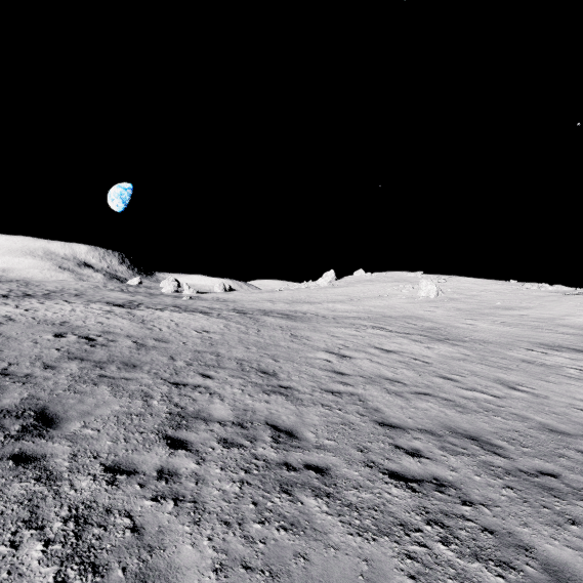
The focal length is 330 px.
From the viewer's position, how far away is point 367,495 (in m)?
4.60

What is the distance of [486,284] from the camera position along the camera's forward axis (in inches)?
1954

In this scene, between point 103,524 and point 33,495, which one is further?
point 33,495

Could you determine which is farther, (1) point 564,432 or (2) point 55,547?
(1) point 564,432

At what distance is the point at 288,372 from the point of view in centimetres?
1083

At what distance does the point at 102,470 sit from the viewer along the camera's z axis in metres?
4.49

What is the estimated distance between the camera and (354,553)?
3.52 metres

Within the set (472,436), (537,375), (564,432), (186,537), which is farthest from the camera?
(537,375)

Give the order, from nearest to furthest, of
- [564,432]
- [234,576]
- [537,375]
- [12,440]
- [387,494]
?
[234,576], [387,494], [12,440], [564,432], [537,375]

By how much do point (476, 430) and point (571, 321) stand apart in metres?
29.0

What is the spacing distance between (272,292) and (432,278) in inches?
1105

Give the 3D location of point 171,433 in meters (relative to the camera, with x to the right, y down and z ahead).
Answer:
(-2.08, 2.48, 5.80)

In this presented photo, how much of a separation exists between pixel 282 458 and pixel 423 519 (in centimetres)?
215

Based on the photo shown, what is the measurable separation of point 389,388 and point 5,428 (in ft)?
29.3

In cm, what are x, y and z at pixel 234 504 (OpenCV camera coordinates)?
(-70, 260, 409)

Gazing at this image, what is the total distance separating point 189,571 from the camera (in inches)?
122

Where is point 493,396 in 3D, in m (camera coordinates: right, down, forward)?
(6.25, 3.24, 10.26)

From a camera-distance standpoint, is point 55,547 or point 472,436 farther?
point 472,436

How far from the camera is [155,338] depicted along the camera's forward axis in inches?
566

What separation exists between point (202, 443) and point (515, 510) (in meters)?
4.70

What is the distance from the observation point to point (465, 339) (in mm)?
20598

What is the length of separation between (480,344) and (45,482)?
20.7 meters

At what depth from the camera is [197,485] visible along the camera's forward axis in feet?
14.5
